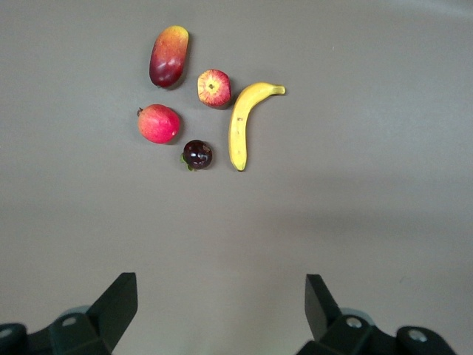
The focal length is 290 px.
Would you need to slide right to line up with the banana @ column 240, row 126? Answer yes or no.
yes
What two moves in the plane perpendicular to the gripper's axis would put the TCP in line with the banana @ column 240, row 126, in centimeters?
It's 1 cm to the right and 13 cm up in the gripper's frame.
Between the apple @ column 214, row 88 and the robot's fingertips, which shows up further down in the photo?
The robot's fingertips are further down in the photo.
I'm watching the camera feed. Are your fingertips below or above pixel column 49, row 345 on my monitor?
The fingertips appear above pixel column 49, row 345 in the photo.
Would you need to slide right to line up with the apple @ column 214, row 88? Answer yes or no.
no
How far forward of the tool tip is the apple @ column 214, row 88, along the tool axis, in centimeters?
Approx. 40 cm.
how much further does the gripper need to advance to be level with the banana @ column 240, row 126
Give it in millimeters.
About 423 mm along the axis.
